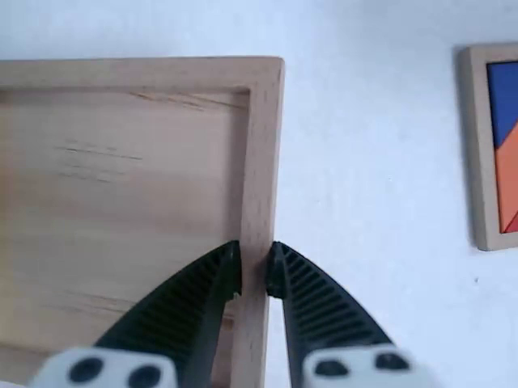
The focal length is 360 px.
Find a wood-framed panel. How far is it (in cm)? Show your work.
Pixel: (492, 145)
Edges: (486, 44), (486, 250)
Size in the image = 250 - 44 = 206 px
True size: about 11.7 cm
Distance = focal length * true size / size in the image = 360 * 11.7 / 206 = 20.4 cm
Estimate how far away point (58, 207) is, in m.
0.157
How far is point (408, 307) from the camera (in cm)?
21.2
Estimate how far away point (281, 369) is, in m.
0.210
